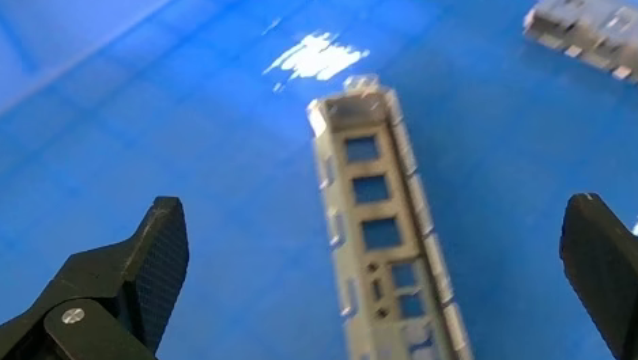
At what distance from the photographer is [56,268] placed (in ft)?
0.74

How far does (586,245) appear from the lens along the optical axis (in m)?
0.14

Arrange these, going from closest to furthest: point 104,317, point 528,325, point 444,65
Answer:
1. point 104,317
2. point 528,325
3. point 444,65

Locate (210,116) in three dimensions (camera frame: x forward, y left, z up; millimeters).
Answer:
(265, 48, 28)

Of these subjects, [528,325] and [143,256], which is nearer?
[143,256]

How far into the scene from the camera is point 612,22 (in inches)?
10.35

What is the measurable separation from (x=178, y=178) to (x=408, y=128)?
99mm

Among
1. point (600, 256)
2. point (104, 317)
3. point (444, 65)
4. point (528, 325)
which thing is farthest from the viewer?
point (444, 65)

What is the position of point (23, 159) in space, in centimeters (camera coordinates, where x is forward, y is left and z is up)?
(25.7, 12.6, 0.9)

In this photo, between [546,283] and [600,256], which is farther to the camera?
[546,283]

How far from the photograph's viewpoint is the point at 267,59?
285mm

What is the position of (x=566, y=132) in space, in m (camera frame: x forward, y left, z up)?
(0.244, -0.104, 0.020)

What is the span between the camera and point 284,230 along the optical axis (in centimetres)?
22.8

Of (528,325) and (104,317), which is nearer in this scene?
(104,317)

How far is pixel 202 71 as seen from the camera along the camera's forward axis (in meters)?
0.28

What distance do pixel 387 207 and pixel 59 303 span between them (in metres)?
0.13

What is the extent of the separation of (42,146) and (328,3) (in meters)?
0.15

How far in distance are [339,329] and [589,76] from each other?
0.16 m

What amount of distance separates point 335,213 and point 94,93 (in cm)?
14.1

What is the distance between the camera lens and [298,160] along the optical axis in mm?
247

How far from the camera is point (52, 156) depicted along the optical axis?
257 mm

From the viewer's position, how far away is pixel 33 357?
105mm

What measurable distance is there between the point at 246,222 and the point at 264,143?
0.129 feet
